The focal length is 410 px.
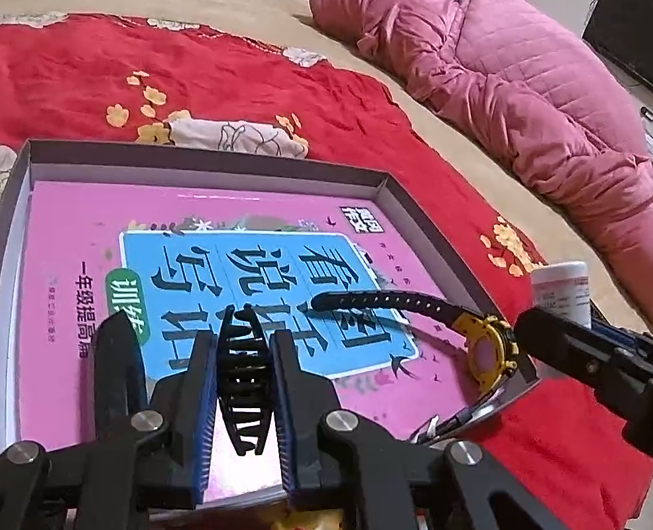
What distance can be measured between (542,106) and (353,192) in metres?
0.618

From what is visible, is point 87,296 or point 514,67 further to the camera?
point 514,67

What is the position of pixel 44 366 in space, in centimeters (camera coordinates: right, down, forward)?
(-12.0, 4.8, 14.3)

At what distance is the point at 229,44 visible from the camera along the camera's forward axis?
1.810ft

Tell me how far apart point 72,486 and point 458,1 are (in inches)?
48.08

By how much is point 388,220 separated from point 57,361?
0.285m

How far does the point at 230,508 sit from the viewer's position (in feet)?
0.388

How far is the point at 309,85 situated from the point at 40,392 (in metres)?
0.531

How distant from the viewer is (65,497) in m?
0.057

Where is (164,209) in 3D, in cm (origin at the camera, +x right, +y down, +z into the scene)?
(-10.5, -3.6, 25.0)

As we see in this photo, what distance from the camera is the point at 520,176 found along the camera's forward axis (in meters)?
0.735

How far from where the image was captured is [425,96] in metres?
0.808

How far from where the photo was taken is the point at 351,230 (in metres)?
0.324

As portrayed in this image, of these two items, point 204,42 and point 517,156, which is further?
point 517,156

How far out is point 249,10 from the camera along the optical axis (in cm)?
89.1

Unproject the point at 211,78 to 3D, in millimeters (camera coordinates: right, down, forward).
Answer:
(-127, -216, 422)

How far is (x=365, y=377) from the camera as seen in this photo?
0.223m

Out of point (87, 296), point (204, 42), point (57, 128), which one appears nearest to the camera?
point (87, 296)

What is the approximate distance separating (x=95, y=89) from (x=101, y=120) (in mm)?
49

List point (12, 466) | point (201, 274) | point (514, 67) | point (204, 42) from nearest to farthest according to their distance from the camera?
1. point (12, 466)
2. point (201, 274)
3. point (204, 42)
4. point (514, 67)

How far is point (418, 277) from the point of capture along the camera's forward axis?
0.314 m

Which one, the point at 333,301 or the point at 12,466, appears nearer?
the point at 12,466

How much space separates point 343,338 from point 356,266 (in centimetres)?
7.0
